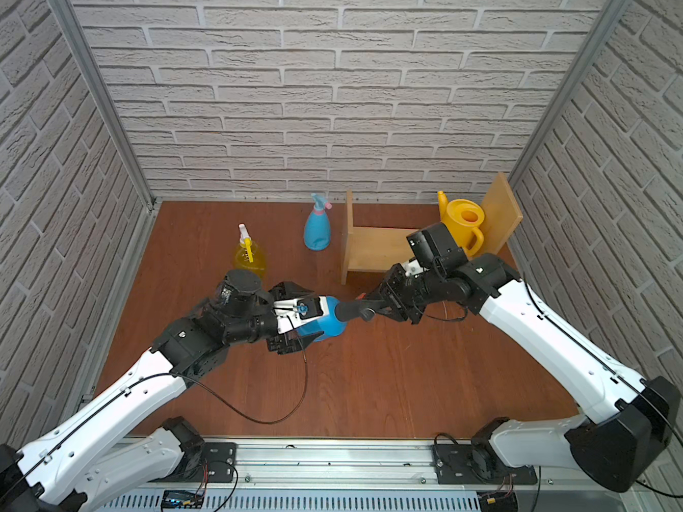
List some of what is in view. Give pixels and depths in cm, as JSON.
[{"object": "small blue spray bottle", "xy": [316, 232], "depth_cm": 105.4}, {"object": "black round connector box", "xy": [497, 508], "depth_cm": 71.1}]
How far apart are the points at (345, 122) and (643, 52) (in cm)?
64.3
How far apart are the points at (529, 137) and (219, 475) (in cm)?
117.0
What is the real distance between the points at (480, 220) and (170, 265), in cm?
85.5
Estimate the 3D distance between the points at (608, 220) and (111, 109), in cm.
124.4
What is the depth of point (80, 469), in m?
0.420
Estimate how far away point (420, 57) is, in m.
0.901
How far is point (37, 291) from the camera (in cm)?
75.1
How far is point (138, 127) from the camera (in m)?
1.057
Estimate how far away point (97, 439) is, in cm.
42.3
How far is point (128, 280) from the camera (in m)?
1.063
